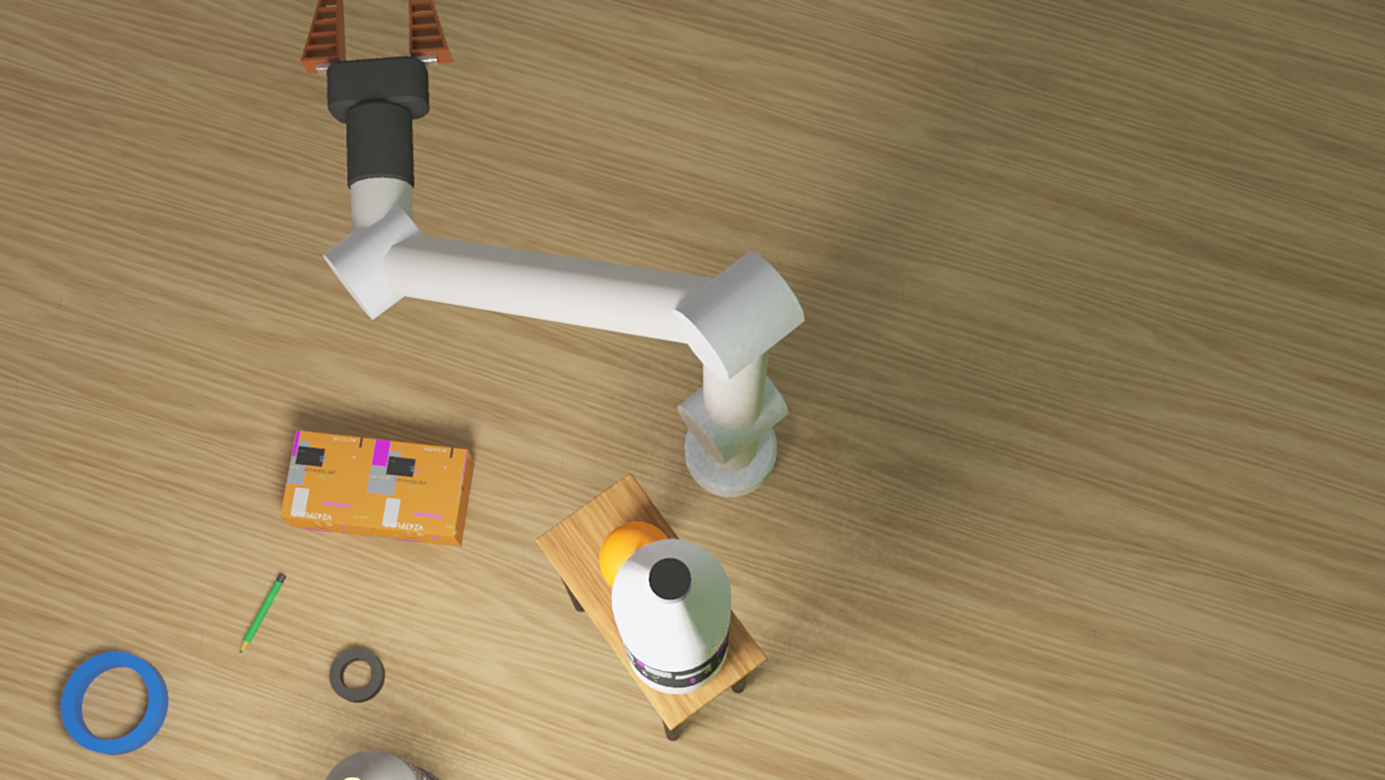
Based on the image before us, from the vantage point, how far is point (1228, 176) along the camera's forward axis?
6.322 feet

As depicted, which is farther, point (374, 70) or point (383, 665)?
point (383, 665)

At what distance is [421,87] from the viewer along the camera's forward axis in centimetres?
159.7

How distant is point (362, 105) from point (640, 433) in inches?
18.72

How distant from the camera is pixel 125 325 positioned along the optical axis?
188.8 centimetres

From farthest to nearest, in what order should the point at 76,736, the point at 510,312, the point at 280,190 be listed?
the point at 280,190 → the point at 76,736 → the point at 510,312

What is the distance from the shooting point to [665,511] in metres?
1.82

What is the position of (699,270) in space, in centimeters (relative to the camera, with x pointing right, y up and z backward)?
(0.8, 13.1, -190.1)

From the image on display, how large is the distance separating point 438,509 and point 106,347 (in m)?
0.43

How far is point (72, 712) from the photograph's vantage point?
1.75 metres

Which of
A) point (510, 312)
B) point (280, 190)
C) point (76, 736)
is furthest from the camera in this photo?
point (280, 190)

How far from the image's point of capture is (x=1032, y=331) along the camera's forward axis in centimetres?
187.8

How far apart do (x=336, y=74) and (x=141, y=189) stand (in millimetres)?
450

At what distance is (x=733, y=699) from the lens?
5.804 feet

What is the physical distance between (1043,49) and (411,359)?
796 millimetres

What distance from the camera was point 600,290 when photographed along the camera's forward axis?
1436mm

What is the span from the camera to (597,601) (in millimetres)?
1504

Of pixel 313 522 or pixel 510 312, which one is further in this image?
pixel 313 522

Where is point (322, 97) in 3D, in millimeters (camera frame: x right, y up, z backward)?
(-421, 332, -1963)

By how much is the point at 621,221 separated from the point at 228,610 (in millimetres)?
593

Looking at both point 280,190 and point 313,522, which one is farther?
point 280,190

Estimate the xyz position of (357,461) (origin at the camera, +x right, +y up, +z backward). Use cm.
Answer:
(-34.6, -7.4, -178.6)

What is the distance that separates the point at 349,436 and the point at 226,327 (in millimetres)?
214
